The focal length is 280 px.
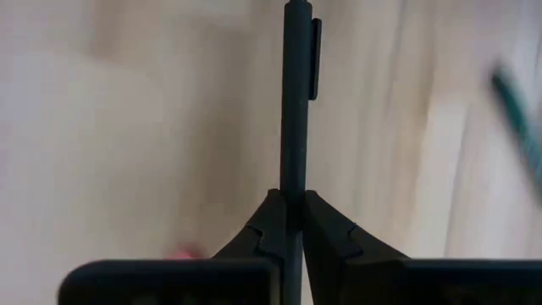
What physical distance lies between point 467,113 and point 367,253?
12.5cm

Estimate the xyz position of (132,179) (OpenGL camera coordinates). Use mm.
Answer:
(-58, -10, -116)

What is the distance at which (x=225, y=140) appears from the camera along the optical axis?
0.122 meters

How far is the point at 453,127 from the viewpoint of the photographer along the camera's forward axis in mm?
143

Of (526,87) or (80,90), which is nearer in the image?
(80,90)

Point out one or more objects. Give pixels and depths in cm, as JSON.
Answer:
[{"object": "dark pen", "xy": [294, 102], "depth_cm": 9.8}]

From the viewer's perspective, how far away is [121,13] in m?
0.112

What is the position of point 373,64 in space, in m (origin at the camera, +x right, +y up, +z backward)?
(0.051, 0.044, -0.133)

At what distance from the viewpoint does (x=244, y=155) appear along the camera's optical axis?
124 millimetres

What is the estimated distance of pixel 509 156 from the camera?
0.493ft

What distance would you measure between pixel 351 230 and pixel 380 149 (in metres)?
0.075

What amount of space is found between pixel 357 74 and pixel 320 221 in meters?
0.083

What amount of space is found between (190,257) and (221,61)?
0.087 metres

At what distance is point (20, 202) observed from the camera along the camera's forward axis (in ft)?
0.359

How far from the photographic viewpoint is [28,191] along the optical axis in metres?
0.110

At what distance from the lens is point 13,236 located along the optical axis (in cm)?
11.0

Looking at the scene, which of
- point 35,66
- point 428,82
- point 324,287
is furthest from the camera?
point 428,82

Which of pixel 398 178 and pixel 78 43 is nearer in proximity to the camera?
pixel 78 43
